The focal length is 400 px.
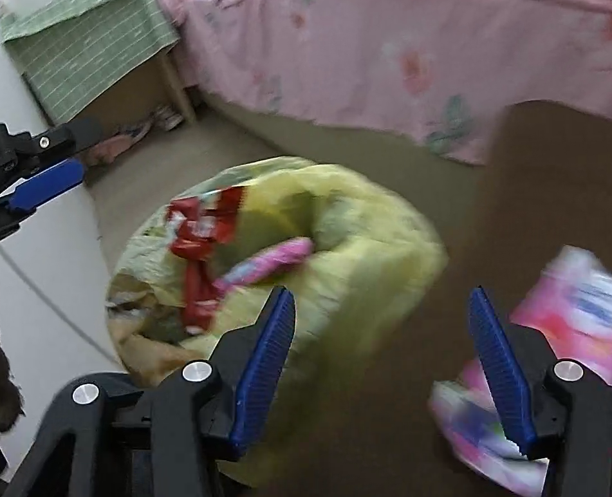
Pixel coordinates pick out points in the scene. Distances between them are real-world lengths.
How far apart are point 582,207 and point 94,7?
1.556m

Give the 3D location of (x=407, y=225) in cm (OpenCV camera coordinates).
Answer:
(7.3, -1.7, 28.3)

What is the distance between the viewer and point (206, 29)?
1.133 m

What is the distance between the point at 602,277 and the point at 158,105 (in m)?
1.964

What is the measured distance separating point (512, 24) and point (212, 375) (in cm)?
44.7

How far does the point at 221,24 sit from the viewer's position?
3.303 ft

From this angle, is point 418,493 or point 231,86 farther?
point 231,86

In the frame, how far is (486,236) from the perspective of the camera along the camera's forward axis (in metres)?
0.208

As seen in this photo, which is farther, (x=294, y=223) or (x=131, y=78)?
(x=131, y=78)

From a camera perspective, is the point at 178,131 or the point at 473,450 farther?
the point at 178,131

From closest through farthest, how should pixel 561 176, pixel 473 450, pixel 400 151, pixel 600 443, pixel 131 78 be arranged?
pixel 600 443, pixel 473 450, pixel 561 176, pixel 400 151, pixel 131 78

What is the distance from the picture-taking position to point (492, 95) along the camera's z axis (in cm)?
43.1

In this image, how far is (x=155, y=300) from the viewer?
0.990 feet

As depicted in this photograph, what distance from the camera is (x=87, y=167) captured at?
172.2cm

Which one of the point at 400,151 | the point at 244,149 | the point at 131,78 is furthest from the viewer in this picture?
the point at 131,78

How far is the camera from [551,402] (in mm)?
65

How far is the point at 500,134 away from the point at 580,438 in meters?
0.270

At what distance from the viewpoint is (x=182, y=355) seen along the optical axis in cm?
24.5

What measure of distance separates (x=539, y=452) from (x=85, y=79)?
1645mm

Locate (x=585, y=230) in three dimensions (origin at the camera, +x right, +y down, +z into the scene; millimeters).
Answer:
(162, -6, 193)

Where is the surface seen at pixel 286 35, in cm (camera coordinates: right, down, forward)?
(-5.7, -44.3, 75.8)

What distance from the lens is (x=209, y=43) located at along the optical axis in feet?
3.852

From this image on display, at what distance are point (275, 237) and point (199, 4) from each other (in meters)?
1.111
